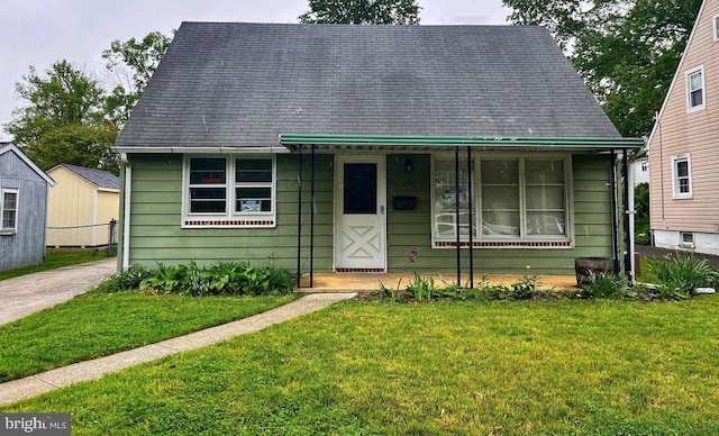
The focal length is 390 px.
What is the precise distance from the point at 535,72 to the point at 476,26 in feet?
8.12

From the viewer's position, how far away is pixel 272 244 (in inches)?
291

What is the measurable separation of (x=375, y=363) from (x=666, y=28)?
23.8 m

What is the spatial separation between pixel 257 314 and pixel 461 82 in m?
6.65

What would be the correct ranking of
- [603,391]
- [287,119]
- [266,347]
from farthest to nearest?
[287,119] → [266,347] → [603,391]

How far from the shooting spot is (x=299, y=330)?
13.6 ft

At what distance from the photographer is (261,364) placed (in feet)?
10.6

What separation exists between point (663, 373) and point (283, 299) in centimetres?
421

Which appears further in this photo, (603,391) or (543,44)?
(543,44)

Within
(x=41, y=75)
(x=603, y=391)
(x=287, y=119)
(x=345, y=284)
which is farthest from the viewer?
(x=41, y=75)

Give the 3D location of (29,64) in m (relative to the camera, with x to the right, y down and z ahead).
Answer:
(-23.00, -10.70, 27.52)

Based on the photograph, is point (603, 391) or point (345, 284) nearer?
point (603, 391)

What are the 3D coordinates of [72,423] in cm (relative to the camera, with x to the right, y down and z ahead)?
(-171, 122, 235)

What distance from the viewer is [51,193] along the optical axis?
641 inches

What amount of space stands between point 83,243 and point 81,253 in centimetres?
196

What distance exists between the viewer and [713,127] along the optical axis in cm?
1216

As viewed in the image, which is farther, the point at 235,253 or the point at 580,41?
the point at 580,41

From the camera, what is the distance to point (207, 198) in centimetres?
739

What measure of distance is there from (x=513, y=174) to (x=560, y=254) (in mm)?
1742

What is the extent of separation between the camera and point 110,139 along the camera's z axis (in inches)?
1030

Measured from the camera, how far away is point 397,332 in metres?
4.10

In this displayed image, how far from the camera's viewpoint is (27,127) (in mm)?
27156

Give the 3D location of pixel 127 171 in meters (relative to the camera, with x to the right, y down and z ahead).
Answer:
(-4.22, -0.85, 7.17)
